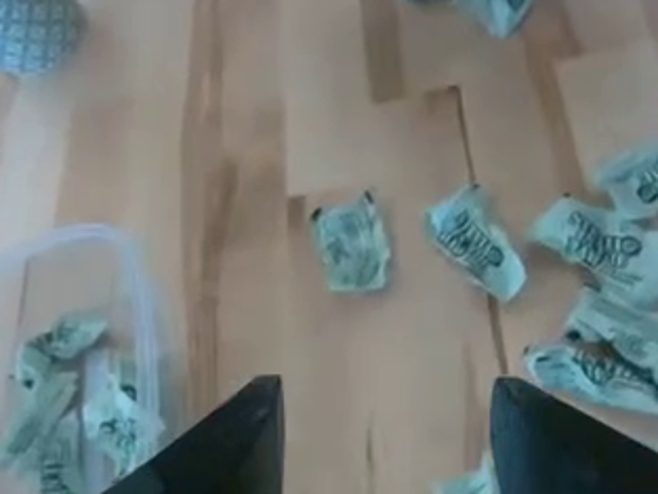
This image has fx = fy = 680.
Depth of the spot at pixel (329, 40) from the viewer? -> approximately 365 millimeters
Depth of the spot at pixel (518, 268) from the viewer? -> approximately 263 millimeters
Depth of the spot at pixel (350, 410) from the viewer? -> approximately 265 millimeters
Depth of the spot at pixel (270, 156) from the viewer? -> approximately 339 millimeters
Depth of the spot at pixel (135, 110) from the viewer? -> approximately 384 millimeters
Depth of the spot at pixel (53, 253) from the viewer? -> approximately 351 millimeters
